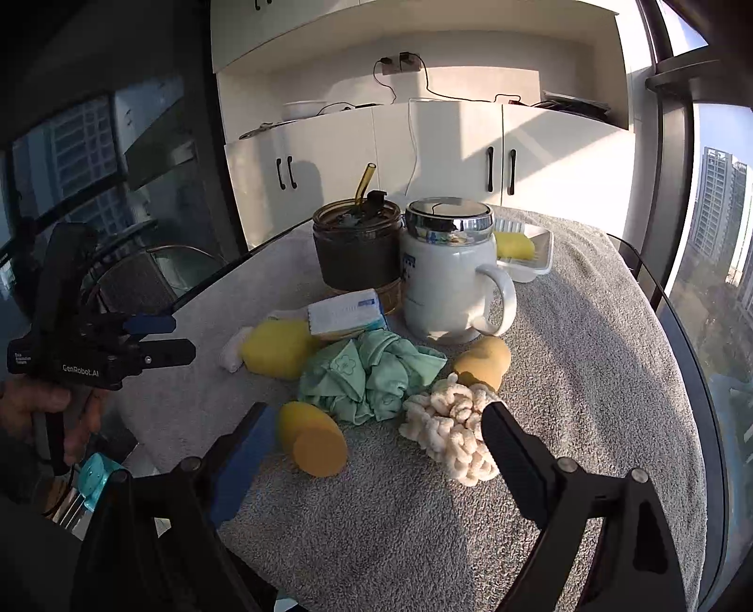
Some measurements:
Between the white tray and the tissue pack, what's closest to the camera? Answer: The tissue pack.
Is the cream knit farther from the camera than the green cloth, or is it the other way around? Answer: The green cloth.
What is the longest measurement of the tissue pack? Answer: Approximately 2.1 inches.
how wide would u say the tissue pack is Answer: Approximately 1.2 inches.
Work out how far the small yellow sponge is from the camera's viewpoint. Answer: Approximately 6.4 inches.
